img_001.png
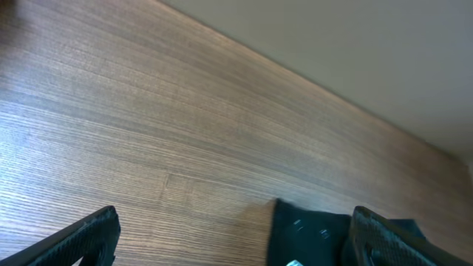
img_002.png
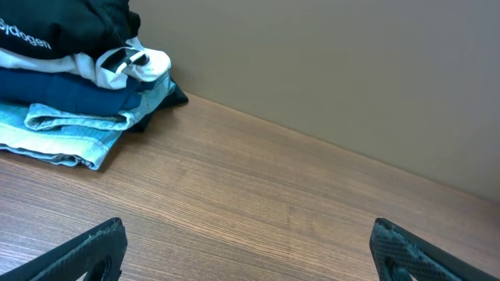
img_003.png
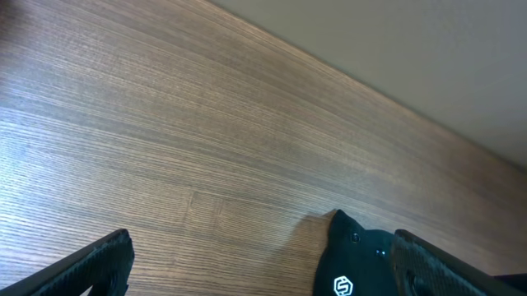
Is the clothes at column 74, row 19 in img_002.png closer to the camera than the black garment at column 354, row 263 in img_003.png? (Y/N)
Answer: Y.
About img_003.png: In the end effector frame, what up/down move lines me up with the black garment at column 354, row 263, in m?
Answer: Down 0.228 metres.
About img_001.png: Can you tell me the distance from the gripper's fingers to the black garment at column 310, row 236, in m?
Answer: Approx. 0.306 metres.
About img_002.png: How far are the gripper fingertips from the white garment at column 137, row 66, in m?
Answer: Approx. 0.343 metres.
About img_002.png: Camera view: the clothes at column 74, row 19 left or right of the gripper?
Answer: Left.
